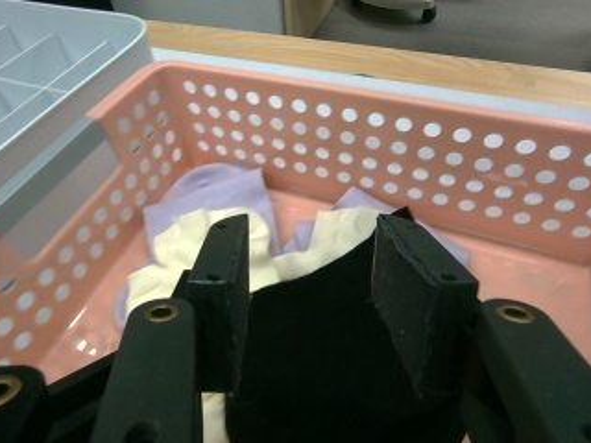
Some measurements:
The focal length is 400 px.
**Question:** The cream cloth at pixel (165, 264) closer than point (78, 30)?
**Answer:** yes

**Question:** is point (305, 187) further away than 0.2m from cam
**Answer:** yes

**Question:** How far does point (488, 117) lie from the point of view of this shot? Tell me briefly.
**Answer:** The camera depth at point (488, 117) is 0.199m.

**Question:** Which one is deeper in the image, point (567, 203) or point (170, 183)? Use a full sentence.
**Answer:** From the camera's viewpoint, the farther of point (170, 183) and point (567, 203) is point (170, 183).

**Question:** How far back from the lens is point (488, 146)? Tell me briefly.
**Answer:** The distance between the lens and point (488, 146) is 0.209m.

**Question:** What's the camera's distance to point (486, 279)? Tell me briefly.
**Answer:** Point (486, 279) lies at roughly 0.232m from the camera.

